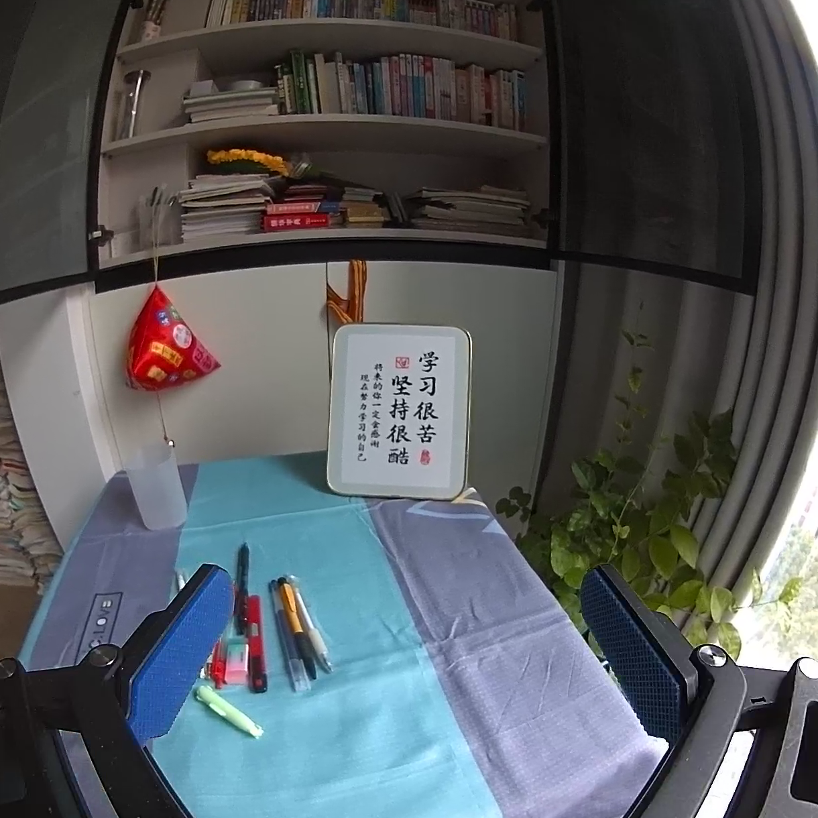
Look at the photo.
farther item, the green highlighter vs the cup at [152, 471]: The cup
camera-to-sign distance: 56.2 cm
the sign width estimate: 18.9 cm
